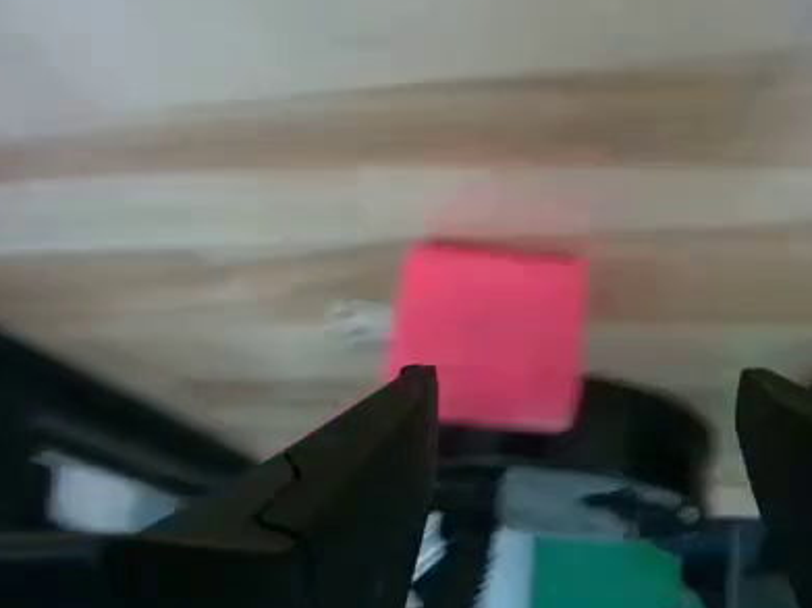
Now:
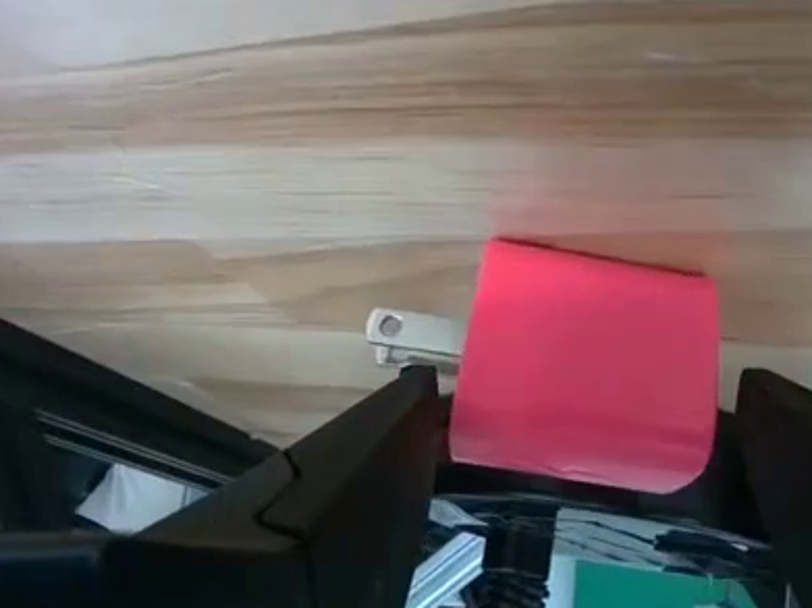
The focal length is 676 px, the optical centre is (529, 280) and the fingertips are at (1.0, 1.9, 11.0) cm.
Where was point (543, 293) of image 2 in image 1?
[456, 281]
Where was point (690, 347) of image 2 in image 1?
[564, 318]
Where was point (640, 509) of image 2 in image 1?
[559, 464]
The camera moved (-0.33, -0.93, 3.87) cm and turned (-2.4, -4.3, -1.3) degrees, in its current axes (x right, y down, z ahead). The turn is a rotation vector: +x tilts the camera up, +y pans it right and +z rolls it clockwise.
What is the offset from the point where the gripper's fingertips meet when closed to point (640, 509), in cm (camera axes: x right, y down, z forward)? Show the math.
Same point in image 1: (559, 464)
Lens distortion: small
Without the rotation = (559, 464) rotated by (2.4, 4.3, 1.3) degrees = (606, 436)
Parallax in y = 436 - 509 = -73 px
Pixels from centre = 436 - 280 = 156 px
Depth = (focal length × move down - pixels from centre × move ahead) / parallax = (676 × (-0.93) - 156 × 3.87) / (-73) = (-628.68 - 603.72) / (-73) = -1232.4 / (-73) = 16.9 cm
Right of the camera = (x - centre x) × depth / focal length = (640 - 529) × 16.9 / 676 = 2.8 cm
Down from the camera = (y - centre y) × depth / focal length = (509 - 280) × 16.9 / 676 = 5.7 cm
From the fingertips = (right, down, depth) - fingertips = (2.8, 5.7, 16.9) - (1.0, 1.9, 11.0) = (1.8, 3.8, 5.9) cm
Is that point where the fingertips would close? no
